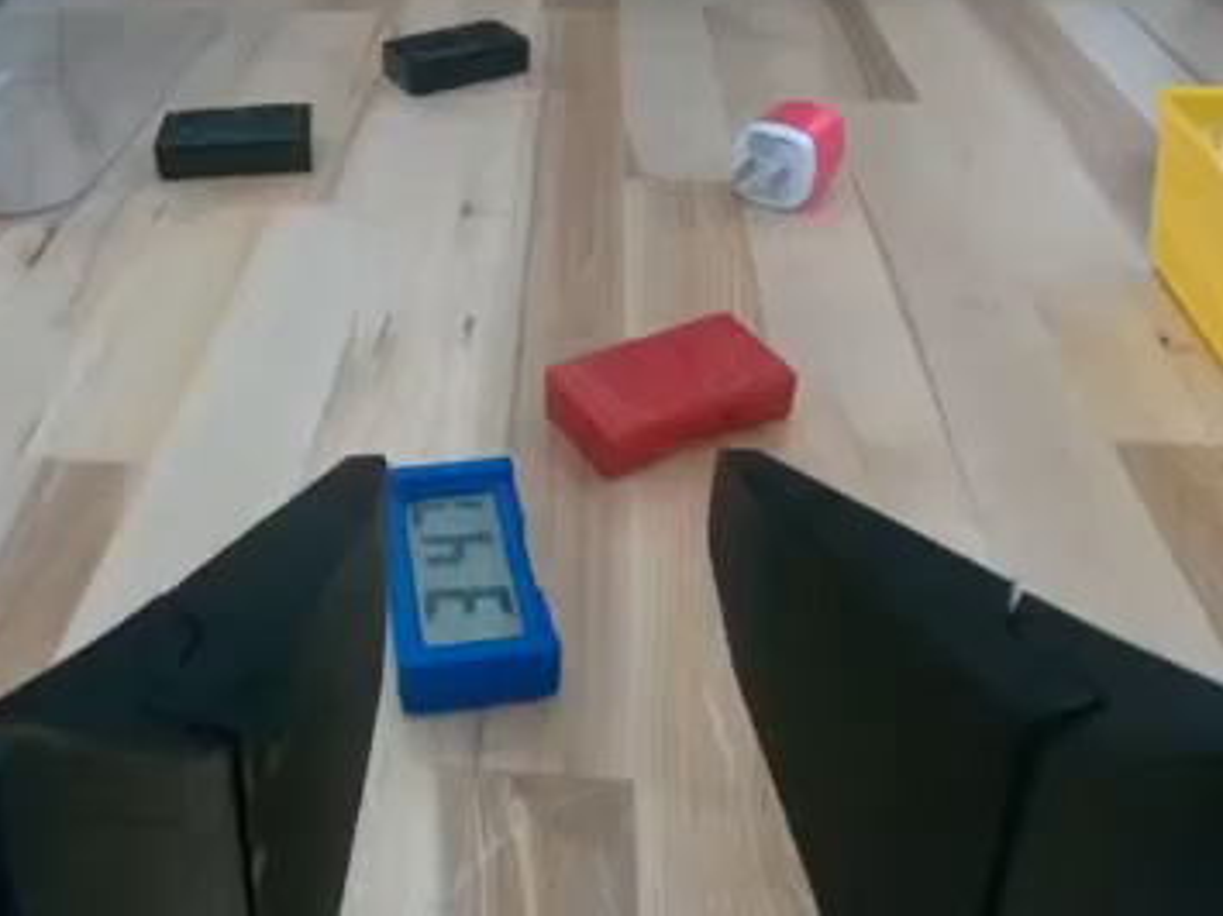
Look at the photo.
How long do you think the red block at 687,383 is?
6.4 cm
